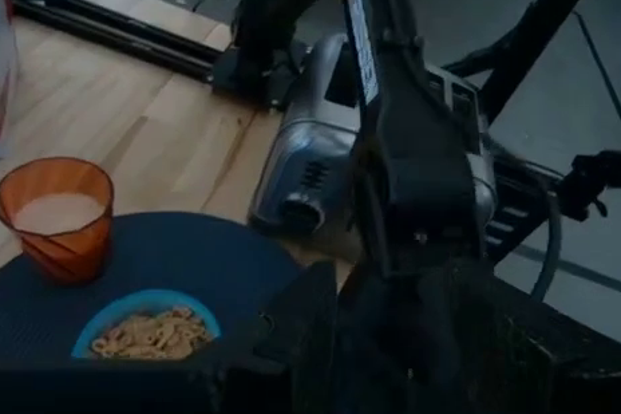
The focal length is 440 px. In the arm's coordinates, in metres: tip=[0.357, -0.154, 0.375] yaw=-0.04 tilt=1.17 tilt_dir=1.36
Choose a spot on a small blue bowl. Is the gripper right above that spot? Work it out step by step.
Small blue bowl: at (154, 300)
Spot straight below the gripper: below the picture
Offset right in the picture ≈ -0.095 m
Offset up in the picture ≈ 0.165 m
Picture right, in the arm's axes = (cos(yaw), sin(yaw)) = (cos(-0.04), sin(-0.04)) = (0.999, -0.040)
Picture up, in the arm's axes = (-sin(yaw), cos(yaw)) = (0.040, 0.999)
Move = offset right × picture right + offset up × picture up = -0.095 × (0.999, -0.040) + 0.165 × (0.040, 0.999) = (-0.088, 0.169) m
Target = tip + move = (0.357, -0.154) + (-0.088, 0.169) = (0.269, 0.015) m
Distance to move = √((-0.088)² + 0.169²) = 0.191 m
Lined up (within 0.02 m)? 0.191 ≥ 0.02, so no
